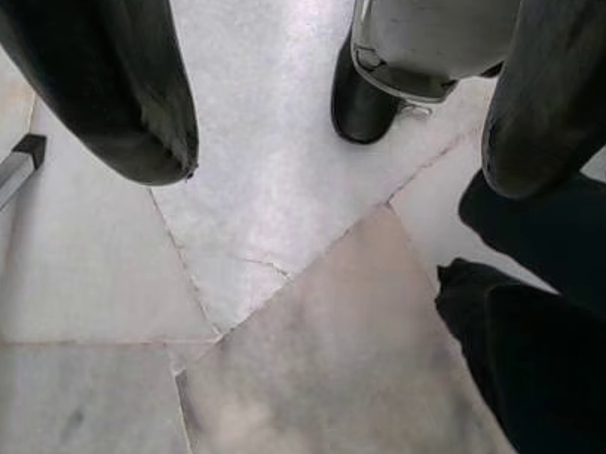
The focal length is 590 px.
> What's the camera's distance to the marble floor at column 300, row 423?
63.4 centimeters
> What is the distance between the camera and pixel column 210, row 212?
63.1 centimeters
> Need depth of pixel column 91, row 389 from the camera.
63.9 centimeters
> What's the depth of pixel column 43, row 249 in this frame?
63.6 centimeters
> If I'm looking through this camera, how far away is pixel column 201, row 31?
62.4 centimeters
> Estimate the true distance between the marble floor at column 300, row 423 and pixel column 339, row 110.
33.3 centimeters
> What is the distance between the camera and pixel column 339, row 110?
59.4 centimeters
